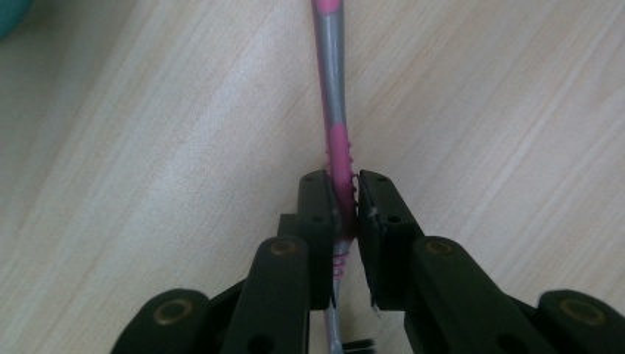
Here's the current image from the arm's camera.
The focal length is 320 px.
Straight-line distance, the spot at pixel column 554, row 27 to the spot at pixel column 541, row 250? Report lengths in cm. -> About 8.7 centimetres apart.
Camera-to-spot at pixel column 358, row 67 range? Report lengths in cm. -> 11.6 centimetres from the camera.
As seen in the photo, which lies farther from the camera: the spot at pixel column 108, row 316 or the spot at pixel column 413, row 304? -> The spot at pixel column 108, row 316, it's more distant.
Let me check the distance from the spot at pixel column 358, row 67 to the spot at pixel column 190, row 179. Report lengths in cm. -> Around 7.3 centimetres, point to point.
